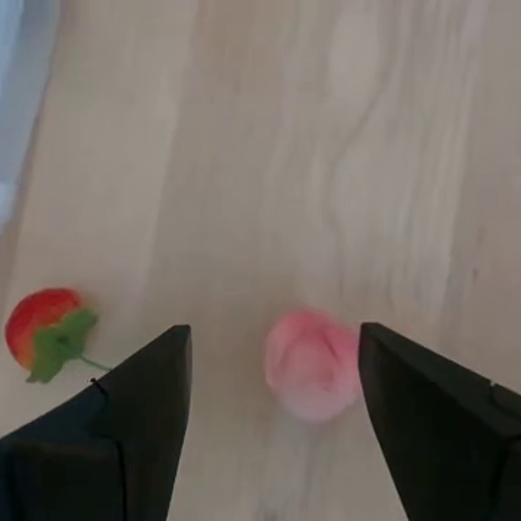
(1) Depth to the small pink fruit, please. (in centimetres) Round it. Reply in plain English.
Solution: Close to 13 cm.
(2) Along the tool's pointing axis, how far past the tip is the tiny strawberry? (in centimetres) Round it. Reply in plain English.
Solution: 3 cm along the approach axis.
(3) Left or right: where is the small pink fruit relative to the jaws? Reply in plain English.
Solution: The small pink fruit? right.
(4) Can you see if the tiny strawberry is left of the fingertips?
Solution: Yes.
